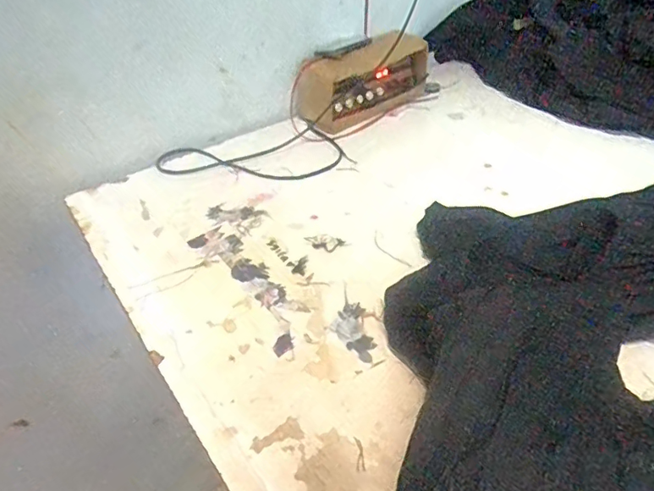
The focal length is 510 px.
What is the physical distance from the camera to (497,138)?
659mm

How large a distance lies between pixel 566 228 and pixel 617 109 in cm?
31.0

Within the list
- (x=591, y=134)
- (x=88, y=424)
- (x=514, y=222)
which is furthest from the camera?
(x=88, y=424)

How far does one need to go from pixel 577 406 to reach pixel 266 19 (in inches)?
21.56

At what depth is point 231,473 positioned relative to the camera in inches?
13.64

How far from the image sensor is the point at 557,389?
0.330 metres

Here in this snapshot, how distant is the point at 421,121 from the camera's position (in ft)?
2.279

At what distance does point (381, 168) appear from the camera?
61.4 cm

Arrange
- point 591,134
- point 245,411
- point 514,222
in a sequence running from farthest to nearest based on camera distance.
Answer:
point 591,134 > point 514,222 > point 245,411

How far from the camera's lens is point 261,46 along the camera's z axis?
65.4 centimetres

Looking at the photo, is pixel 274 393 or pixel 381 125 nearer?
pixel 274 393

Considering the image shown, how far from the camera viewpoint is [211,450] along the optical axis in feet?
1.182

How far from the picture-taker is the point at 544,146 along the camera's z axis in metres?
0.643

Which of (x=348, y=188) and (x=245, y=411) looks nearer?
(x=245, y=411)

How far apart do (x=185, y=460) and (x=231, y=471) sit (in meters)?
0.733

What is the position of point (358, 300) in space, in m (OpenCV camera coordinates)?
(0.028, 0.049, 0.456)

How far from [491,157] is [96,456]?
778mm

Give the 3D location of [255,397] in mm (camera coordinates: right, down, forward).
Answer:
(-54, 115, 390)

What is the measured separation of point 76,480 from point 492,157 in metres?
0.830

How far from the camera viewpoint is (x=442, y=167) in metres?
0.604

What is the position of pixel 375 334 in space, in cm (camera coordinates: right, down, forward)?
(4.0, 7.4, 42.5)

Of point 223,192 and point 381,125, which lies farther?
point 381,125

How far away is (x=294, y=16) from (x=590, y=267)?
47.7 cm
